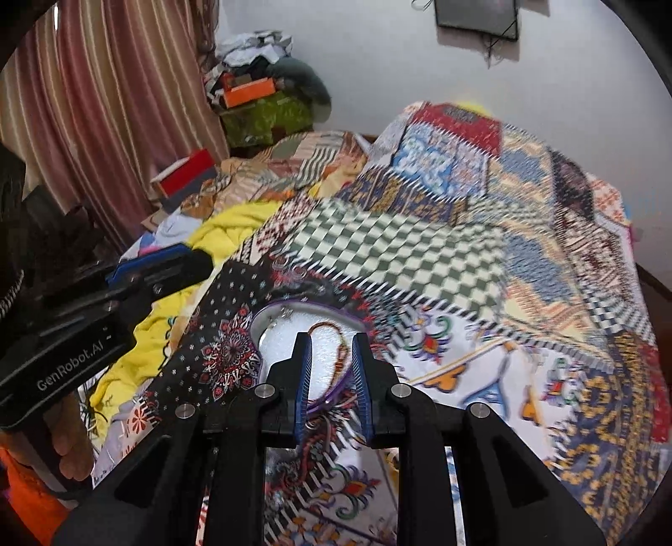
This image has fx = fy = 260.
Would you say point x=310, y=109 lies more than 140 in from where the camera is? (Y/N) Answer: N
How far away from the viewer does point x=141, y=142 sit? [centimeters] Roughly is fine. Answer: The depth is 112 cm.
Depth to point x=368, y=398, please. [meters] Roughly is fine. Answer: The depth is 0.08 m.
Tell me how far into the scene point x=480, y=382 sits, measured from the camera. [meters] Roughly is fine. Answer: That's 0.17 m.
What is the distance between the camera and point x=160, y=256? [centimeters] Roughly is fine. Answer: About 12 cm.
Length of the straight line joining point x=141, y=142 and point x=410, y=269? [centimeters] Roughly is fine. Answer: I'd say 170 cm.
